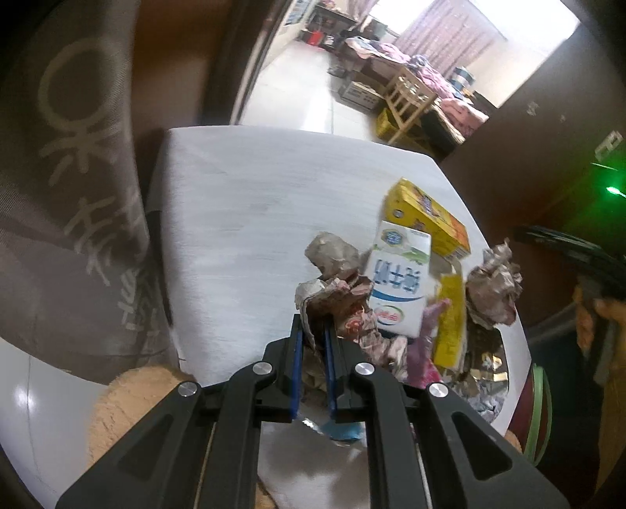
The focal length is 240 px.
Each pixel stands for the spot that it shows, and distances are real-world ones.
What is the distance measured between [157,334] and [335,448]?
22.1 centimetres

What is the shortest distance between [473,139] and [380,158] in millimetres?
847

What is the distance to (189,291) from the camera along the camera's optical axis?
0.15 m

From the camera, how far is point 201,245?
0.16 metres

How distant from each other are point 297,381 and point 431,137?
156.2 centimetres

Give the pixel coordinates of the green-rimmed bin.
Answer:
(542,407)

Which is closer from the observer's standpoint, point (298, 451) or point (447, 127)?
point (298, 451)

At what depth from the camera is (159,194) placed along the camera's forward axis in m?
0.20

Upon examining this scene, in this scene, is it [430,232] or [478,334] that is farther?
[430,232]

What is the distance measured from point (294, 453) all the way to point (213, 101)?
1.527 feet

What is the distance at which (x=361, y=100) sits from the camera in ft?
5.14

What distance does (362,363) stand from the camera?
0.258ft

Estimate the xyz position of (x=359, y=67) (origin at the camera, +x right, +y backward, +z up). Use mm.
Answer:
(378, -1473, 1626)

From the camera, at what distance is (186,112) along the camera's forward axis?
242 millimetres

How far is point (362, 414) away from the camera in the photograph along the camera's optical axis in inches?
2.54

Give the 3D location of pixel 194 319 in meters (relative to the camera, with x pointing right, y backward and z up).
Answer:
(-0.078, -0.141, -0.037)

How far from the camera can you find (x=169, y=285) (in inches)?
5.89

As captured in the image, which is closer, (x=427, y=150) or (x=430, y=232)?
(x=430, y=232)
